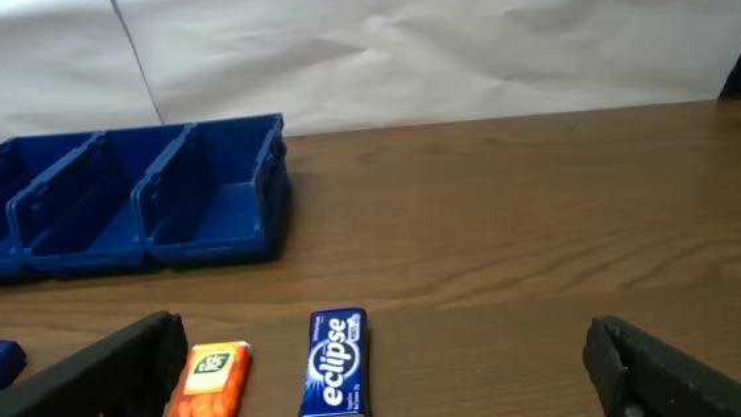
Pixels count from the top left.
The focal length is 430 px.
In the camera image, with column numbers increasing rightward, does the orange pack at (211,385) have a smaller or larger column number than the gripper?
Smaller.
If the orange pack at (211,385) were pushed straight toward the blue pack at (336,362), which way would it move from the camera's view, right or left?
Right.
